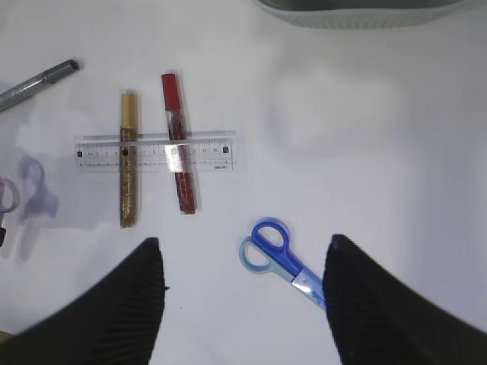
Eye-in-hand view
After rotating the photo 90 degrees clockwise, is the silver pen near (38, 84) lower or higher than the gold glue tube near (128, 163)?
Higher.

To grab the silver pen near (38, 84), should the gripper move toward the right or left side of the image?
Left.

